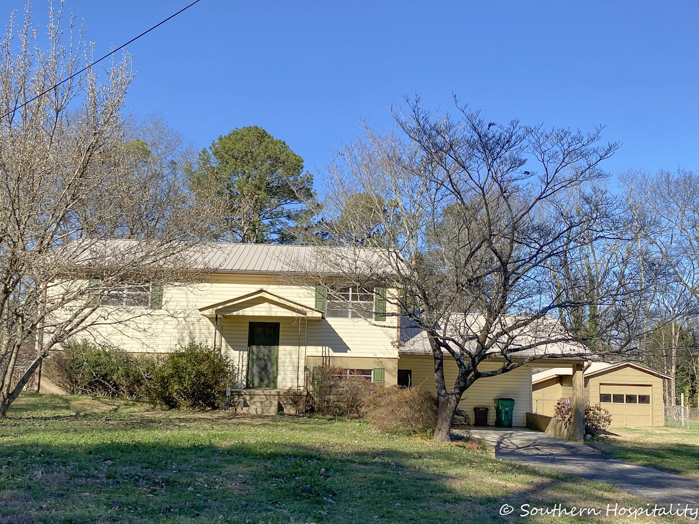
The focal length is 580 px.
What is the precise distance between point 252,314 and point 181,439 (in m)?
7.34

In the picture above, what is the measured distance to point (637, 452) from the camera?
51.9 ft

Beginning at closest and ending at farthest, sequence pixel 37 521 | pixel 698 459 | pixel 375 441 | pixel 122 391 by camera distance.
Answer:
pixel 37 521 < pixel 375 441 < pixel 698 459 < pixel 122 391

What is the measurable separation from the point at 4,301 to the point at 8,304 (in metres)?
0.29

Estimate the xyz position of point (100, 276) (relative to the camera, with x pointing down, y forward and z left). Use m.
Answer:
(0.30, 12.10, 5.16)

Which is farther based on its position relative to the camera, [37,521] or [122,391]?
[122,391]

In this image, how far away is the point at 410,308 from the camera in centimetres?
1282

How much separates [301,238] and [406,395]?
5020mm

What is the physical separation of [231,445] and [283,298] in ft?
28.6

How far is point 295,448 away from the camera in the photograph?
10000 mm

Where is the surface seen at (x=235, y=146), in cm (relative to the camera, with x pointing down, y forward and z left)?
(-662, 3341, 650)

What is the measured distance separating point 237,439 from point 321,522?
460 centimetres

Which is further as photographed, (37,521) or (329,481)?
(329,481)

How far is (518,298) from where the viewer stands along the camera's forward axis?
11.8m

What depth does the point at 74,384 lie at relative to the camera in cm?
1800

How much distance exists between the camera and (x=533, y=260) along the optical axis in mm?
11477

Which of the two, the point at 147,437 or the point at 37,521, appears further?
the point at 147,437

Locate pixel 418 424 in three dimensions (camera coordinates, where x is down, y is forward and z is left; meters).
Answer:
(3.75, 13.48, -1.60)

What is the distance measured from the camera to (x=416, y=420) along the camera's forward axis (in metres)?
13.5

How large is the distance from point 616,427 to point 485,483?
19450mm

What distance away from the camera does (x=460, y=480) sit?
28.3 feet

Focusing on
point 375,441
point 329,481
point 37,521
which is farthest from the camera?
point 375,441

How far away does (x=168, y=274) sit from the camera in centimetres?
1369
